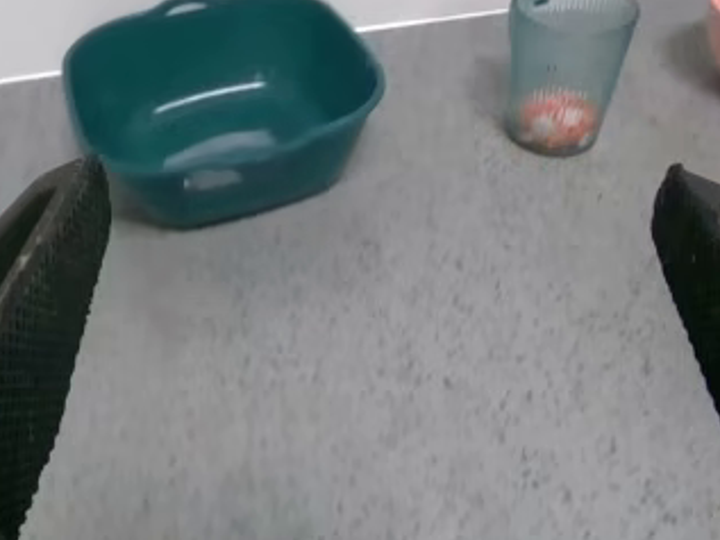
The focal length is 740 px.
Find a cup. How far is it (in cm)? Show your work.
Location: (571, 32)
Edges: (509, 64), (621, 69)
Size in the image = √((621 - 509)² + (69 - 64)²) = 112 px
Actual size ≈ 7.4 cm
Depth = focal length · actual size / size in the image = 740 · 7.4 / 112 = 48.9 cm
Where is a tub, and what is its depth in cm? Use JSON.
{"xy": [221, 103], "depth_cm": 61.4}
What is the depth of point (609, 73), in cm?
49.9
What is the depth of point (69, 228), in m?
0.104
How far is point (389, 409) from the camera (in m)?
0.401
